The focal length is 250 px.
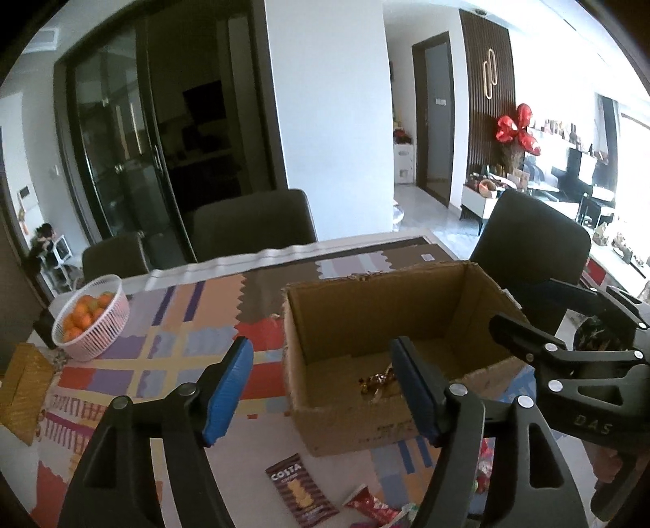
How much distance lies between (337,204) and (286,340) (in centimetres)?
127.1

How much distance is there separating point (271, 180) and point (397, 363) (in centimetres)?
139.4

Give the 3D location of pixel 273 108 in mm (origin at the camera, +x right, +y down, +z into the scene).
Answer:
(-242, -832, 1022)

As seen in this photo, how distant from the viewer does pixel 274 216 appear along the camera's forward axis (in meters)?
0.718

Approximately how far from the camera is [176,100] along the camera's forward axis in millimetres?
1067

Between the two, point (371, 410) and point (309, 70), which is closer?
point (371, 410)

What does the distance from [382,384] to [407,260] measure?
1.069 feet

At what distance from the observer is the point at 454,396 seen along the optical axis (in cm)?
7.1

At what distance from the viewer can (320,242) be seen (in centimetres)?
65.2

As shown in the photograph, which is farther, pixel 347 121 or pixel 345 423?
pixel 347 121

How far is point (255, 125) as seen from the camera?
1.183 metres

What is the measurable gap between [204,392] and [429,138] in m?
3.786

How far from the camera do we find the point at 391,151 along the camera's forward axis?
1232mm

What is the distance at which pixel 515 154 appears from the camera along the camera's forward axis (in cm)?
174.3

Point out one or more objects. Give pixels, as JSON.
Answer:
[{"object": "packet", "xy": [300, 492]}]

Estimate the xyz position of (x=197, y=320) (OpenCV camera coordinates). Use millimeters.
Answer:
(-251, 89, 454)

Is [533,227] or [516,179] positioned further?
[516,179]

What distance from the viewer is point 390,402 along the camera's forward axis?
152 millimetres
